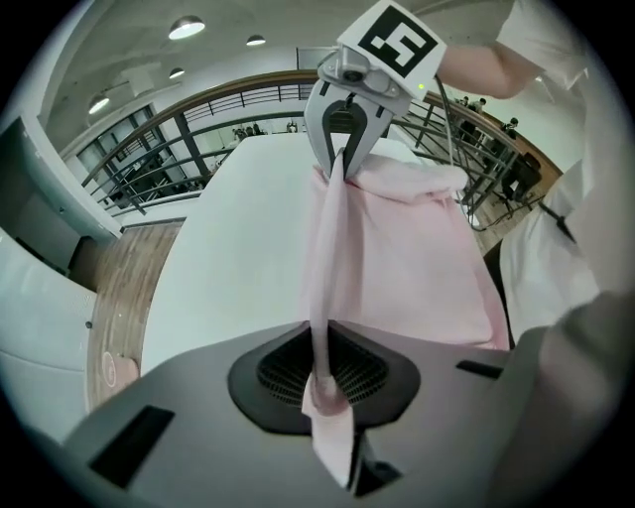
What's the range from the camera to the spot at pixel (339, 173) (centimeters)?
Approximately 18 cm

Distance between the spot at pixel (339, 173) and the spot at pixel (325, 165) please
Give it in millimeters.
Approximately 21 mm

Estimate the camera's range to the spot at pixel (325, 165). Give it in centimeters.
Approximately 18 cm

